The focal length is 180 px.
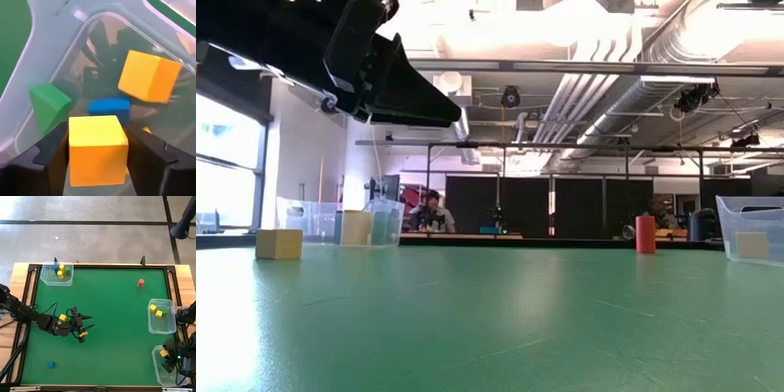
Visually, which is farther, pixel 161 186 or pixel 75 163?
pixel 75 163

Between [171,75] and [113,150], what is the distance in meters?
0.076

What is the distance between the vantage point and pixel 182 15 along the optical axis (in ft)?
0.429

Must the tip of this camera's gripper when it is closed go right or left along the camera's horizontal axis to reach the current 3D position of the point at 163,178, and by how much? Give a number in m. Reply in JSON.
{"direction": "right", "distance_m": 0.023}

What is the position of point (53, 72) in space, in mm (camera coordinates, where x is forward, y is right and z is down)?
(161, -42, -24)

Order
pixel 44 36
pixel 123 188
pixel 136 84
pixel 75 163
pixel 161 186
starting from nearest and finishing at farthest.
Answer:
pixel 161 186
pixel 75 163
pixel 136 84
pixel 44 36
pixel 123 188

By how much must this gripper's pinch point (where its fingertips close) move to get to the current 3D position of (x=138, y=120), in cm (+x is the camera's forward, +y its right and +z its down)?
(5.2, 3.7, 0.1)

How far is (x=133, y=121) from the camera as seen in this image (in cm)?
16.2

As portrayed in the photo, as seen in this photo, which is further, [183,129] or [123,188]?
[123,188]

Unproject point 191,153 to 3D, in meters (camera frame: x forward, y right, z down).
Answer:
(0.162, 0.082, 0.049)

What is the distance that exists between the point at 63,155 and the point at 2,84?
0.438 feet

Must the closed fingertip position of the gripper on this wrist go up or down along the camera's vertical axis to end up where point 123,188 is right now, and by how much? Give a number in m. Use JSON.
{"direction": "down", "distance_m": 0.076}

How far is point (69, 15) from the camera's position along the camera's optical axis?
0.143 meters

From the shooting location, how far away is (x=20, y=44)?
0.158m

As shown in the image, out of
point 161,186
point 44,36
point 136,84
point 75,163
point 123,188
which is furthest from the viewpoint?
point 123,188

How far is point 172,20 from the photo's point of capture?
13.3cm

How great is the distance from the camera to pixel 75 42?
0.149 metres

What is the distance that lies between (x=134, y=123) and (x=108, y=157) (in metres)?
0.076

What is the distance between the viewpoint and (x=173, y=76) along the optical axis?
137 mm

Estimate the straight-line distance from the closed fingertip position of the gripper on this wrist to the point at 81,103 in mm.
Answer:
60

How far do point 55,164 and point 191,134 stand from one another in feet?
0.433

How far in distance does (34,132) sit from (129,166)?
0.128 metres

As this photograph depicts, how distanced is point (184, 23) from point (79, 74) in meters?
0.088

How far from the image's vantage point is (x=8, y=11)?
150 millimetres

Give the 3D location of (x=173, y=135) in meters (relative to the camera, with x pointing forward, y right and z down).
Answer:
(0.160, 0.065, 0.033)

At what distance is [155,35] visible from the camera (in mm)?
138
